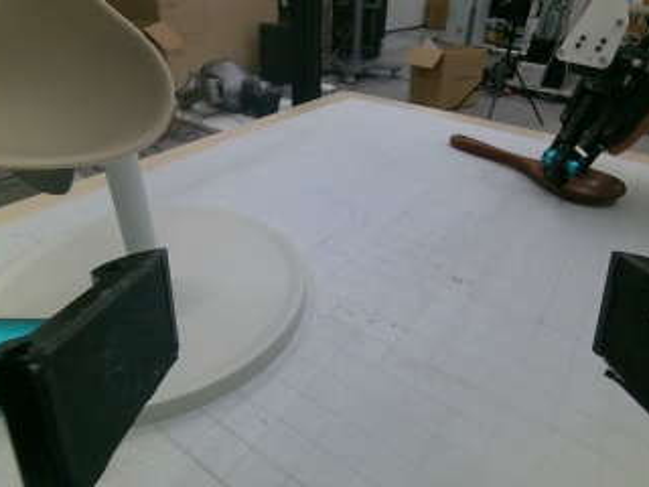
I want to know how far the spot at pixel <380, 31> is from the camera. approximately 423.2 centimetres
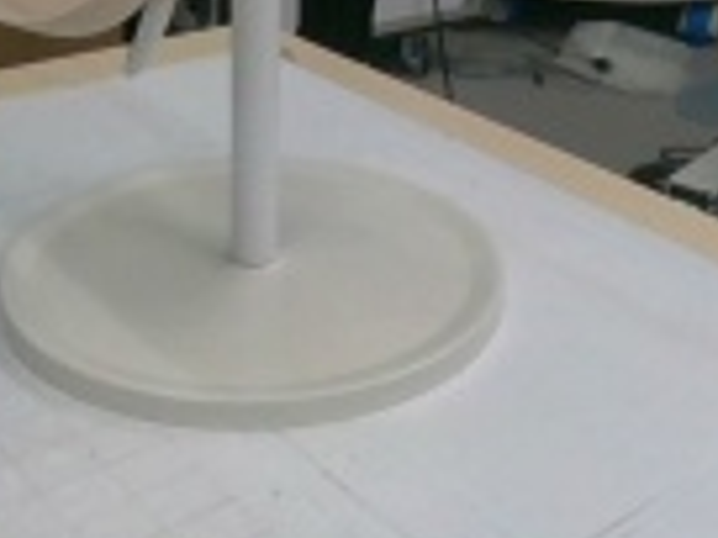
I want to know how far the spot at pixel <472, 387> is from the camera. approximately 42.4 centimetres
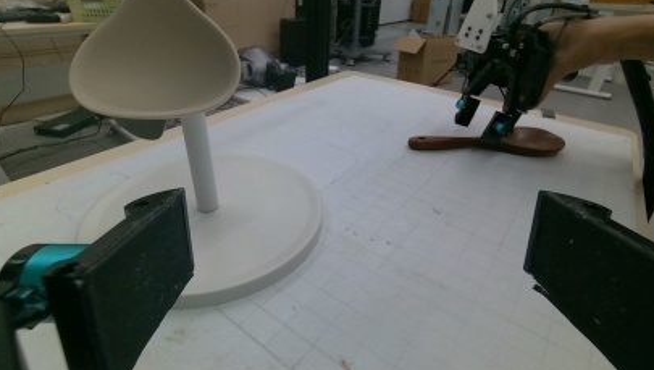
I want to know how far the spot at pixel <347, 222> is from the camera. approximately 32.6 centimetres
